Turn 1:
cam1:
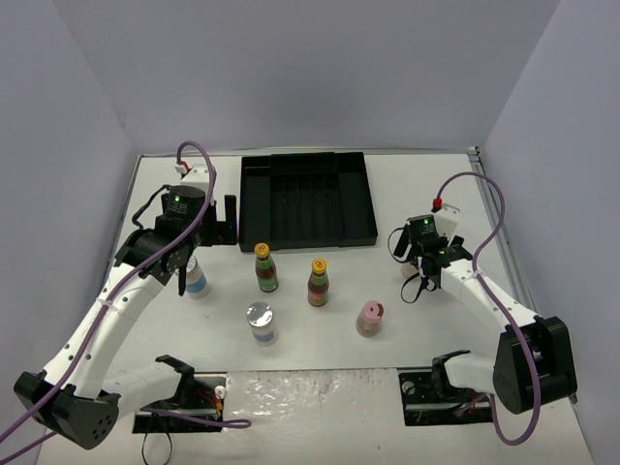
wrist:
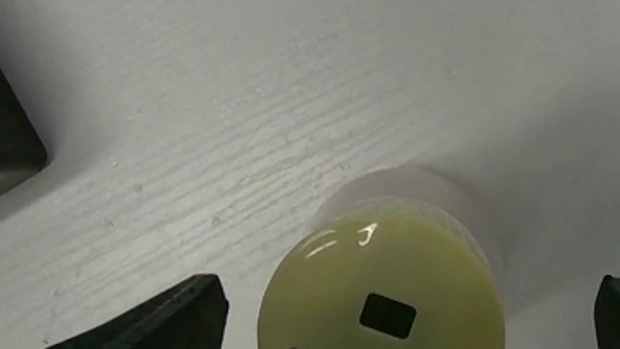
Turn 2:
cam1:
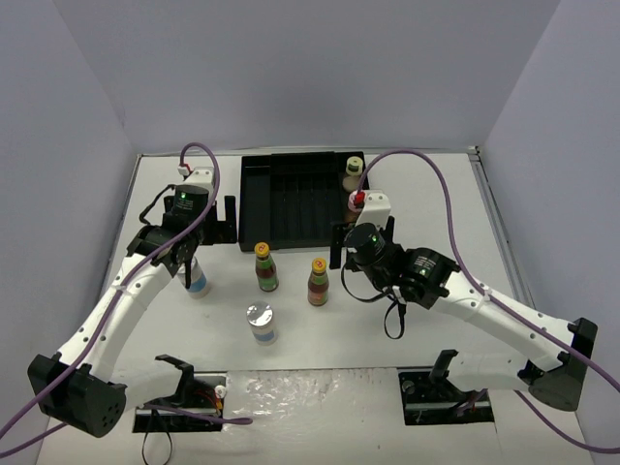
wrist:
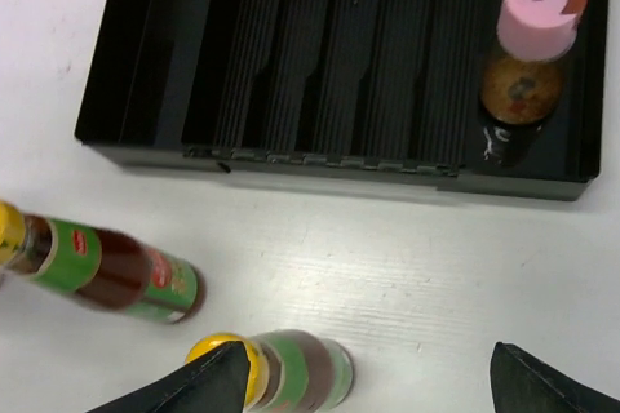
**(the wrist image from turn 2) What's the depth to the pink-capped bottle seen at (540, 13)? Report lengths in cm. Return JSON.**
{"answer_cm": 29.5}

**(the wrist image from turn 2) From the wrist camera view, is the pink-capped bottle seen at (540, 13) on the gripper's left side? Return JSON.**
{"answer": false}

